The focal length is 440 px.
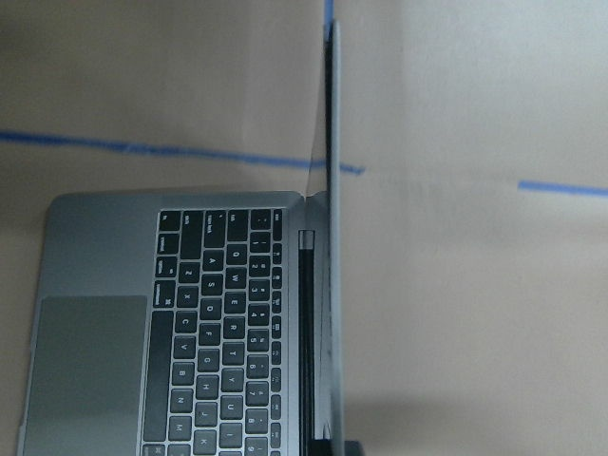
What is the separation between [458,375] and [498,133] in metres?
0.252

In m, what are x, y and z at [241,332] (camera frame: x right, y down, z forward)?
(-0.052, 0.085, 0.365)

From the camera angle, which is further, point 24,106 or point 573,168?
point 573,168

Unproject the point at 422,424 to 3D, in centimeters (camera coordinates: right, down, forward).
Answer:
(10.3, 16.9, 38.6)

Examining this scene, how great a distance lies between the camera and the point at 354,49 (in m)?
0.457

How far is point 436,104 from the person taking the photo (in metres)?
0.461

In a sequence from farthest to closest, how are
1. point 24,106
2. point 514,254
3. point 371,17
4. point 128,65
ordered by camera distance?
point 371,17
point 514,254
point 128,65
point 24,106

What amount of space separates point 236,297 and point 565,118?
16.09 inches

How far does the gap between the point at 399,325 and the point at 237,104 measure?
0.834 feet

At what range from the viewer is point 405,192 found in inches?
16.98

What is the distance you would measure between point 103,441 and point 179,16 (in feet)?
1.247

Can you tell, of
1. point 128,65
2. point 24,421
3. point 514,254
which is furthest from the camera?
point 514,254

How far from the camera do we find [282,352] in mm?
367

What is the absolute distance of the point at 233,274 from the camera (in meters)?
0.376

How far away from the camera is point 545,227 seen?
45.3 centimetres

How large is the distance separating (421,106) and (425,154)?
52mm

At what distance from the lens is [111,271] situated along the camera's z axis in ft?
1.192

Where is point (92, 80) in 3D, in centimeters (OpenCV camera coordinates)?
(-19.0, -13.5, 39.7)

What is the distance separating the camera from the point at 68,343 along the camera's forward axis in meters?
0.346

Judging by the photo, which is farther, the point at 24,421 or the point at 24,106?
the point at 24,106

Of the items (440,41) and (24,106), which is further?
(440,41)

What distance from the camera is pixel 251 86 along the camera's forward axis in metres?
0.425

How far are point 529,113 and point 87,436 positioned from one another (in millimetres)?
519
